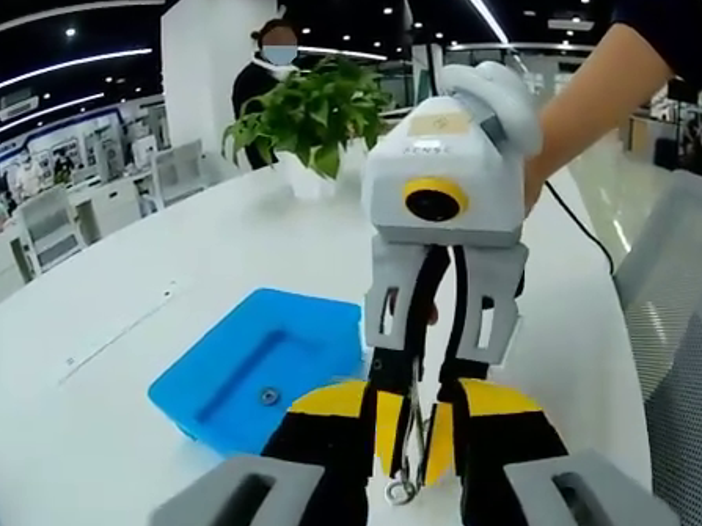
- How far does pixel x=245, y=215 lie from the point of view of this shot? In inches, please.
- Approx. 30.0 inches.
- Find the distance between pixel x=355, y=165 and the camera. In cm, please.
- Approx. 111.6 centimetres.
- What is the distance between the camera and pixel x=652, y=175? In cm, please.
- Approx. 311.0 centimetres.
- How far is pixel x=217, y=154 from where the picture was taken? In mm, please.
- Approx. 2844 millimetres.
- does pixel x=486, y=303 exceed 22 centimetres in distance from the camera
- No.
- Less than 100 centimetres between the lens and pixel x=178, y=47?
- No.
